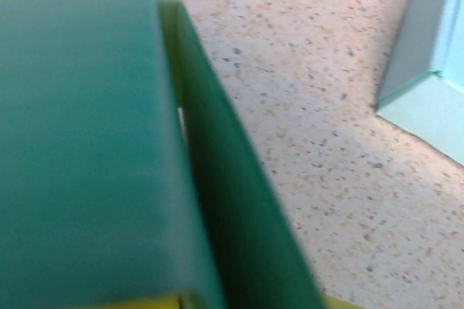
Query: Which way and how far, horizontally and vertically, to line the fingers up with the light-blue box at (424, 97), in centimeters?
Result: 12cm to the right, then 3cm up
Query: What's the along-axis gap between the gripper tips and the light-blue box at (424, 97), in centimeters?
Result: Around 11cm
